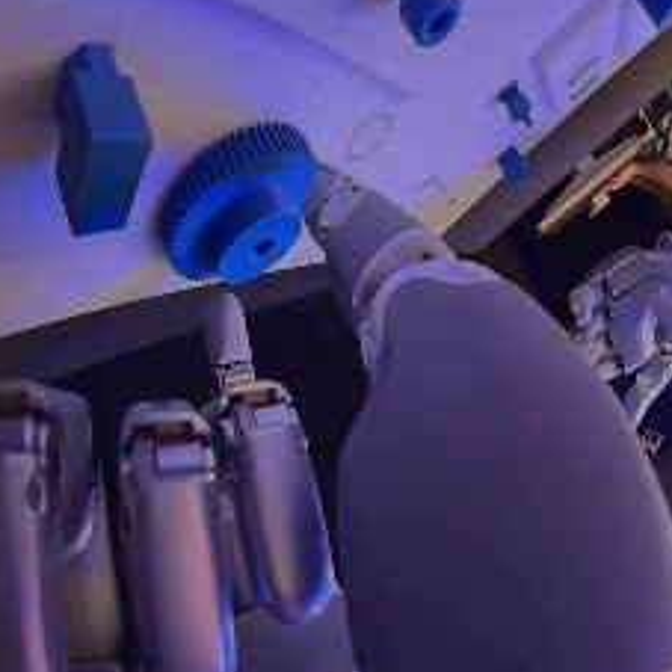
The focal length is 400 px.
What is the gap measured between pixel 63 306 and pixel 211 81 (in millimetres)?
93

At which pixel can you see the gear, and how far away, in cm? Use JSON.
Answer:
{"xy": [244, 202], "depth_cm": 12.5}

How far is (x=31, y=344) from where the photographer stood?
139 mm

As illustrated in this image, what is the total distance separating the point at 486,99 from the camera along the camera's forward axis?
0.200 metres

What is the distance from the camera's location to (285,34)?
0.096m

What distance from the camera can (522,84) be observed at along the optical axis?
206 mm

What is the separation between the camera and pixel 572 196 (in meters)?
1.516

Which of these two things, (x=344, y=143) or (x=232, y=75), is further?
(x=344, y=143)

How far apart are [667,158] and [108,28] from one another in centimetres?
192.1

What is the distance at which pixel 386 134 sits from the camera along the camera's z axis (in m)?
0.177

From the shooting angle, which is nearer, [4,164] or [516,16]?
[4,164]

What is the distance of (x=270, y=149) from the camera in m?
0.121

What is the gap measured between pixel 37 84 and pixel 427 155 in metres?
0.201

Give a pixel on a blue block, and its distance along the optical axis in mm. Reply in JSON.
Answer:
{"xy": [99, 131], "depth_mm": 58}

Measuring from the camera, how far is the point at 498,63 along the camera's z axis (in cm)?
17.2

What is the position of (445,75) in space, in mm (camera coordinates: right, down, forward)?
(46, -89, 154)

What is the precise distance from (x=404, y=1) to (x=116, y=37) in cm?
6.4

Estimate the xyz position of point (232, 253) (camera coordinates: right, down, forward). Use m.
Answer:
(-0.034, -0.022, 0.130)

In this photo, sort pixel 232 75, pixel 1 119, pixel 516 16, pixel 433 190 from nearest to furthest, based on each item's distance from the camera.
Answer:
pixel 1 119
pixel 232 75
pixel 516 16
pixel 433 190
